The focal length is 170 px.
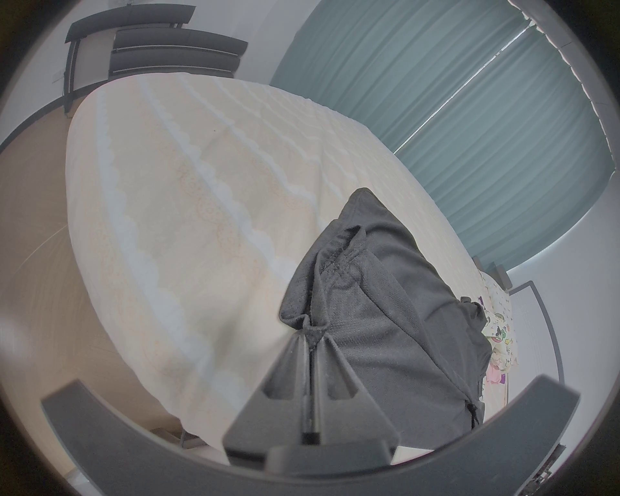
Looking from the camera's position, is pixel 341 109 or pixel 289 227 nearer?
pixel 289 227

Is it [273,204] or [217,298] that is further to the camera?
[273,204]

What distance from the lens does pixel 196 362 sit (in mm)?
68

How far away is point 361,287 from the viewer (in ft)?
0.479

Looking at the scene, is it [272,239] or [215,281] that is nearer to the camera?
[215,281]

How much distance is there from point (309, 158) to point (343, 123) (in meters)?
0.573

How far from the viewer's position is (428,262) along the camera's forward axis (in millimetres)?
245

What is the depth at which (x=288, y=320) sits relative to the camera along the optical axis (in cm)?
10.3

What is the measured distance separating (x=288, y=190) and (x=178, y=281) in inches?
5.17

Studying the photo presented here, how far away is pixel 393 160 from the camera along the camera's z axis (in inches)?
30.83

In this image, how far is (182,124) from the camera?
0.445 feet

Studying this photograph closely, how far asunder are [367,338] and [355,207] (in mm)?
159

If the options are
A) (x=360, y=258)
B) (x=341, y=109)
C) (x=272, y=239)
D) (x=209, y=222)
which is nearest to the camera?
(x=209, y=222)

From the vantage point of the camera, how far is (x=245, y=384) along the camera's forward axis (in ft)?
0.241

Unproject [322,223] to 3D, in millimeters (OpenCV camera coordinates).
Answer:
(15, -26, 172)

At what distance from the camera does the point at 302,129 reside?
297 mm

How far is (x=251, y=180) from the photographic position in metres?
0.149

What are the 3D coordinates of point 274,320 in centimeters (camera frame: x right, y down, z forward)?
(-2.2, 4.6, 10.2)

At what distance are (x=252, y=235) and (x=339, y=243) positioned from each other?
0.080m

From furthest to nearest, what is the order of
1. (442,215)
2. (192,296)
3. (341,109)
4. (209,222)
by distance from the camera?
(341,109), (442,215), (209,222), (192,296)

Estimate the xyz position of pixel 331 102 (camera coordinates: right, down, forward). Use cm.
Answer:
(23.1, -147.7, 135.5)

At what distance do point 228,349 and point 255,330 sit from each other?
0.019 m

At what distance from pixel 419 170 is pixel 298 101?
1.330 m
